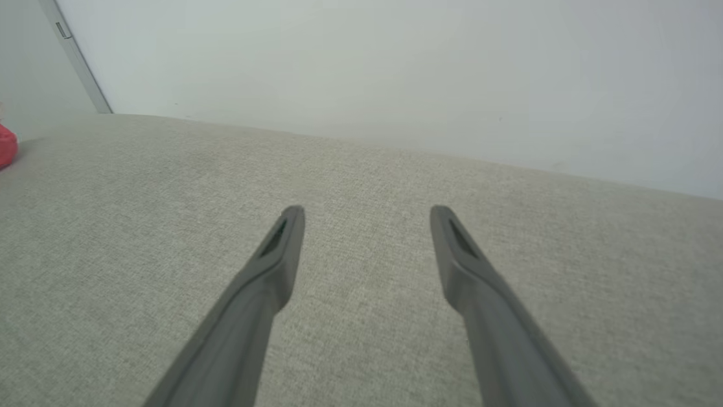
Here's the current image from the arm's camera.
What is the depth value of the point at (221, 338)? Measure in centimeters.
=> 6.4 centimeters
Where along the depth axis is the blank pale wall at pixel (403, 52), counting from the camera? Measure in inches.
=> 17.8 inches
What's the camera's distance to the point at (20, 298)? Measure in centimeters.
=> 18.5 centimeters
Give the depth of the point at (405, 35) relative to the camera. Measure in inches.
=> 17.2 inches
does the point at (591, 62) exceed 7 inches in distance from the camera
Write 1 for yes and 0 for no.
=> 1
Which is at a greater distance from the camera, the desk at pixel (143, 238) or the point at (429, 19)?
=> the point at (429, 19)
